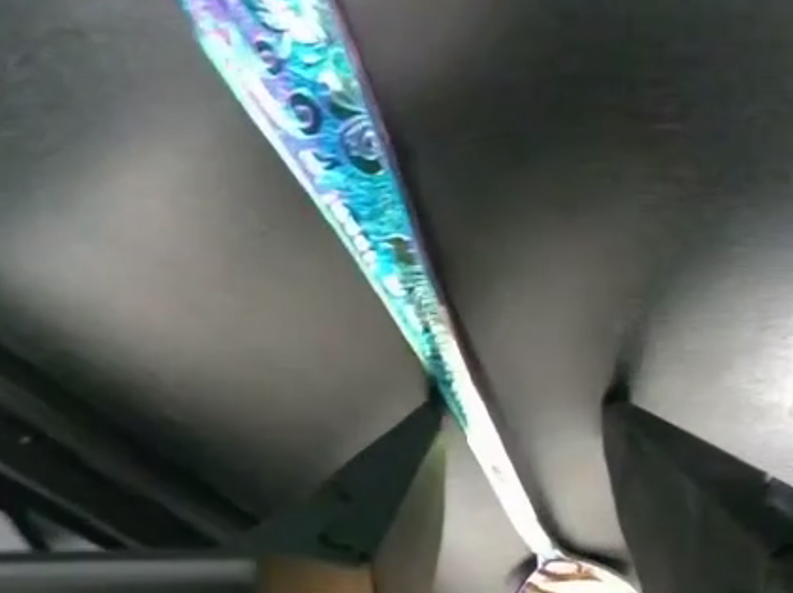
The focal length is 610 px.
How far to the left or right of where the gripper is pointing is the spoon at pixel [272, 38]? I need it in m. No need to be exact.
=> For the spoon at pixel [272, 38]: 0.04 meters to the left.
